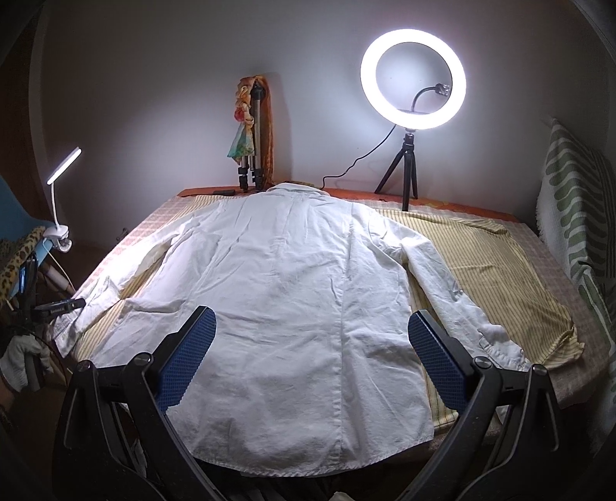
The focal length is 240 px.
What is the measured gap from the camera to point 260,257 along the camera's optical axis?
41.5cm

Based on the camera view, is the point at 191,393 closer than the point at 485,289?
Yes

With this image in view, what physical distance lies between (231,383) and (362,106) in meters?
0.642

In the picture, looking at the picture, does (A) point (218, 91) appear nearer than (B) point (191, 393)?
No

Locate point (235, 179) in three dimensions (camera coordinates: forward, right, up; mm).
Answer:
(707, -232, 225)

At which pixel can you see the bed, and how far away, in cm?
(482, 261), 40.8 cm

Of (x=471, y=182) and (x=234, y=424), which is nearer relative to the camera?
(x=234, y=424)

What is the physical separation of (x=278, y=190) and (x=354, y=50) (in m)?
0.432

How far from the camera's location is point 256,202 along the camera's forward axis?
0.577 m

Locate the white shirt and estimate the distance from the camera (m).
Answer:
(292, 285), 0.364 m

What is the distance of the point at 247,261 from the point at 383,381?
0.951 feet

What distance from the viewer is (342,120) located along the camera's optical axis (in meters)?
0.559

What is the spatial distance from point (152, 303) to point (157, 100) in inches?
26.67

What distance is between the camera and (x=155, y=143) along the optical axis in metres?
0.653

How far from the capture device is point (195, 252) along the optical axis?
1.357ft

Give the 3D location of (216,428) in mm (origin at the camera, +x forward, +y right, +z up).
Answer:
(186, -97, -189)

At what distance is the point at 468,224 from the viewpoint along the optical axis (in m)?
0.515

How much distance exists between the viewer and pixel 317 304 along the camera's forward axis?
335 mm

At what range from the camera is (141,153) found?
2.232ft
